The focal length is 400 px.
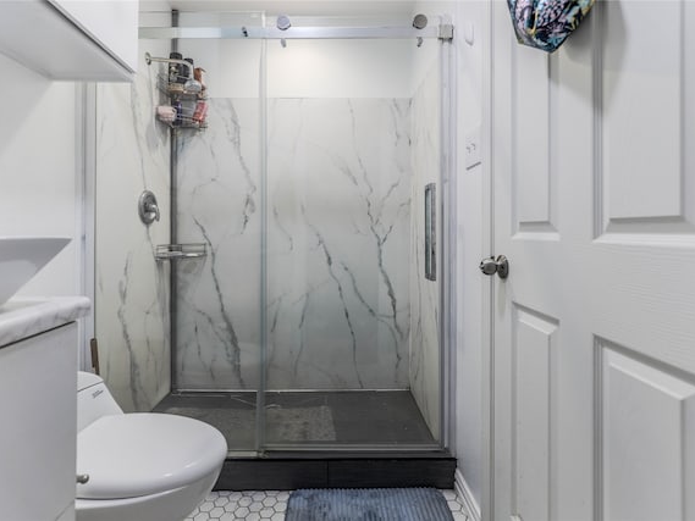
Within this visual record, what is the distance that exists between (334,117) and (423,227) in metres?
0.74

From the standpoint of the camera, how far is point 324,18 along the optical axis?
68.4 inches

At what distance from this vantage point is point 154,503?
2.92 feet

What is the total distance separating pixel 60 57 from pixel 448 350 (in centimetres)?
158

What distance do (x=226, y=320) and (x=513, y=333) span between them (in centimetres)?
136

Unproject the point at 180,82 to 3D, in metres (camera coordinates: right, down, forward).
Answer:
(-0.77, -0.82, 1.82)

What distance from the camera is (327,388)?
1981mm

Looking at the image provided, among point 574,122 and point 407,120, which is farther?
point 407,120

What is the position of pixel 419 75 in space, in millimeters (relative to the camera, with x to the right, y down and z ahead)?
(348, -895, 1915)

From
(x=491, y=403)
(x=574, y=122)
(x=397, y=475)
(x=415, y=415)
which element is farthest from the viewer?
(x=415, y=415)

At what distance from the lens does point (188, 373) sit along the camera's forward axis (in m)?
1.89

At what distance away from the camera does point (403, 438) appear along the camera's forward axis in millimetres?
1631

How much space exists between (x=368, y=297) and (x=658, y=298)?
5.13 feet

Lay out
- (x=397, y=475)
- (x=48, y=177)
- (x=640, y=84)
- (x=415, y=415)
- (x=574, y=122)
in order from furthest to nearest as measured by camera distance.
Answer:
1. (x=415, y=415)
2. (x=397, y=475)
3. (x=48, y=177)
4. (x=574, y=122)
5. (x=640, y=84)

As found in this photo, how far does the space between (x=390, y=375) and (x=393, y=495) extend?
64 centimetres

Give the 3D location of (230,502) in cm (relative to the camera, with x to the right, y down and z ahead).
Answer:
(-42, 87, 143)

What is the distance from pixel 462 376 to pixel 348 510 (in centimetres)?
62

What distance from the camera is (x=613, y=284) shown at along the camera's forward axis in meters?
0.58

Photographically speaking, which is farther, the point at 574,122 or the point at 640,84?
the point at 574,122

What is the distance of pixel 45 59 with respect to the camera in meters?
1.08

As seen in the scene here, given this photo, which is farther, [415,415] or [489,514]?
[415,415]

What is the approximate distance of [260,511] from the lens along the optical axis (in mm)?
1374

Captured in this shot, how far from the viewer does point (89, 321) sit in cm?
147
